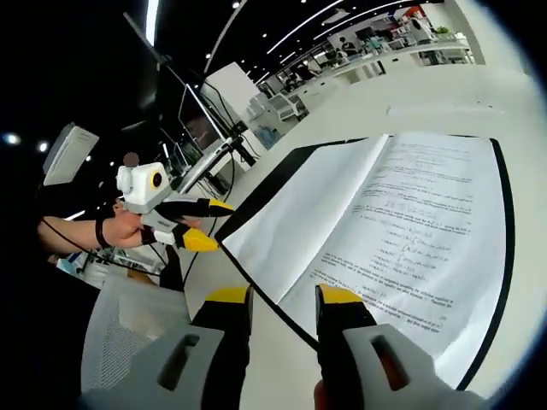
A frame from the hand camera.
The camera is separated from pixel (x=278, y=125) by 350.5 centimetres.
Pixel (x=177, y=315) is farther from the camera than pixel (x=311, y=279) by 9.3 centimetres.
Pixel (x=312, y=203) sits 25.6 centimetres from the camera.
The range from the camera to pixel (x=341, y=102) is 60.4 centimetres.
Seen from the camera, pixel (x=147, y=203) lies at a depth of 21.5 centimetres.
